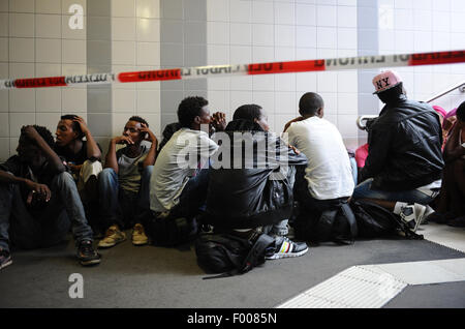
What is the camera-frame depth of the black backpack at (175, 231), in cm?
233.0
